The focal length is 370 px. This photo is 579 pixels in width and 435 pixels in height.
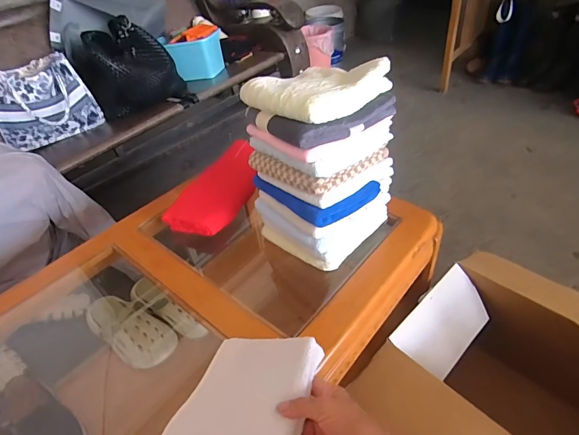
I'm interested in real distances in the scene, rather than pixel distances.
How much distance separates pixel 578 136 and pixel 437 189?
0.636m

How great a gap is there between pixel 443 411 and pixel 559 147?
1.349 metres

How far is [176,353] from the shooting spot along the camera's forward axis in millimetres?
891

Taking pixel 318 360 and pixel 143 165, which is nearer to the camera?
pixel 318 360

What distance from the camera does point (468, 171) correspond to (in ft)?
4.971

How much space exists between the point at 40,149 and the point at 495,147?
5.784 ft

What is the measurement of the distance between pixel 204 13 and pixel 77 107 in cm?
89.6

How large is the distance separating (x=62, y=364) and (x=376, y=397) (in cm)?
88.9

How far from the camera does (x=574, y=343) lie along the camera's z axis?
718 mm

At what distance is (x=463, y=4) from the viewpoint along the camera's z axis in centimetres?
192.5

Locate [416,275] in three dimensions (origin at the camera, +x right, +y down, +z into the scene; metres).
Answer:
(0.242, 0.110, 0.709)

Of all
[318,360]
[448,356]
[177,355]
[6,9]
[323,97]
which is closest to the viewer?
[318,360]

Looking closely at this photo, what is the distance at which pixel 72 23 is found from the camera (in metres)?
1.419

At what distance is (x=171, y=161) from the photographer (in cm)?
153.4

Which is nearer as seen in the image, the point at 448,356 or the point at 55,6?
the point at 448,356

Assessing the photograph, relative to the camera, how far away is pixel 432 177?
1.505 meters

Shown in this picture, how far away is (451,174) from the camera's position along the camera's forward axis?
4.876ft

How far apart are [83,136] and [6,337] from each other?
0.714 m

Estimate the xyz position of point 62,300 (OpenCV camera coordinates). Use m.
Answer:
(-0.663, 0.241, 1.086)

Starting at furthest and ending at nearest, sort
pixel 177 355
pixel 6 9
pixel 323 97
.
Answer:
pixel 6 9 → pixel 177 355 → pixel 323 97

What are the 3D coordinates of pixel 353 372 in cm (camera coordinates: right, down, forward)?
(11.6, 27.9, 67.0)

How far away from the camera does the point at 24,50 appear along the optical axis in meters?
1.341

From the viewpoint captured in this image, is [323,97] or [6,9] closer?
[323,97]
